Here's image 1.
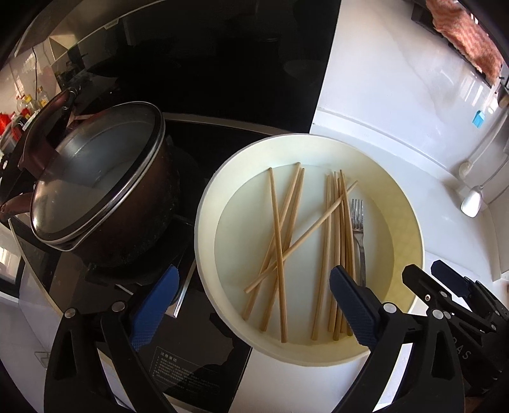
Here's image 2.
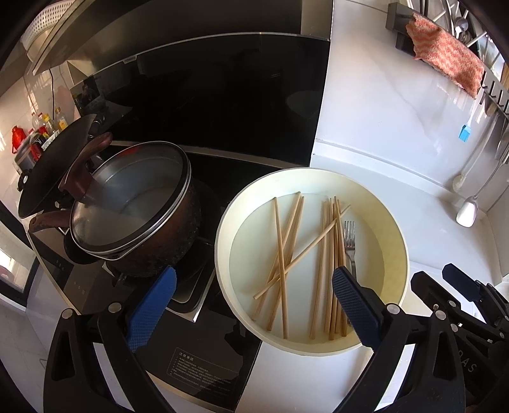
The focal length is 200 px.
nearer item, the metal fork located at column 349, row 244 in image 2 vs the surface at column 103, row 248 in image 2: The surface at column 103, row 248 in image 2
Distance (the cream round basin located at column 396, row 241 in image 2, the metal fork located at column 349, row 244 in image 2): 3.3 inches
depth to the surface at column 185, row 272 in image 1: 9.5 inches
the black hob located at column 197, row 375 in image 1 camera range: 7.0 inches
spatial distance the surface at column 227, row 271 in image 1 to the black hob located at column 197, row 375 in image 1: 6.0 inches
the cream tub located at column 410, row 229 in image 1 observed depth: 8.3 inches
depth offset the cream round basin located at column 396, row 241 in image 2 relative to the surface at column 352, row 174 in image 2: -6.8 inches
